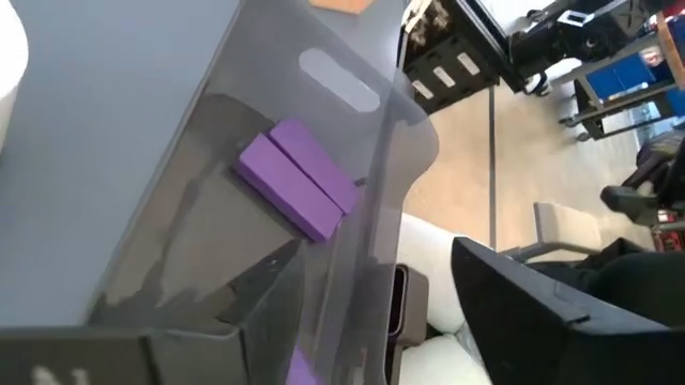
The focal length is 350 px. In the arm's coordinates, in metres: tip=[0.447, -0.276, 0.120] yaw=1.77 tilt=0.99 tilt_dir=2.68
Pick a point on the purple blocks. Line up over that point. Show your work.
Purple blocks: at (297, 178)
Going straight down, the gripper lands at: (221, 287)
Error right in the image ≈ 0.032 m
Error up in the image ≈ 0.068 m
Image right, in the arm's axes = (cos(yaw), sin(yaw)) = (cos(1.77), sin(1.77)) = (-0.198, 0.980)
Image up, in the arm's axes = (-sin(yaw), cos(yaw)) = (-0.980, -0.198)
Move = error right * image right + error up * image up = 0.032 * (-0.198, 0.980) + 0.068 * (-0.980, -0.198) = (-0.073, 0.018) m
Goal = tip + move = (0.447, -0.276) + (-0.073, 0.018) = (0.374, -0.258) m
Distance to move = sqrt((-0.073)^2 + 0.018^2) = 0.075 m
Lined up before the move (within 0.02 m)? 0.075 >= 0.02, so no
